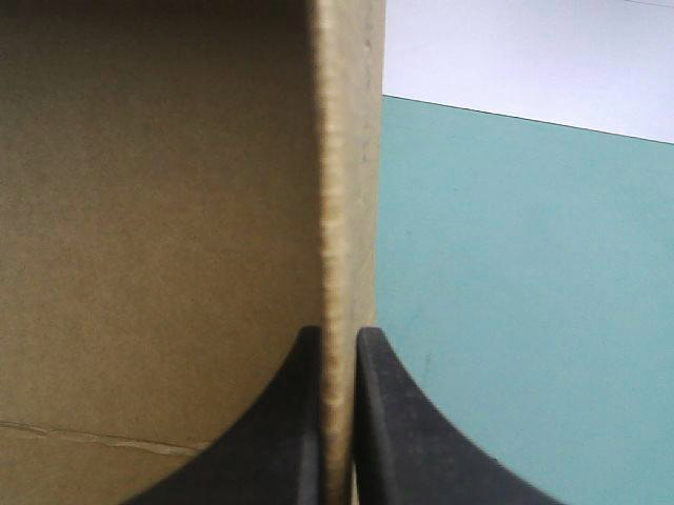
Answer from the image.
Prompt: Give me the range from the camera to point (407, 317). Answer in mm. Leave out the unit.
Response: 538

Prompt: What depth would a depth sensor at the camera report for point (166, 363) (mm)? Leave out the unit.
Response: 196

Prompt: How far is point (166, 363) from point (407, 317) (mm)? Leave out the unit.
Response: 370

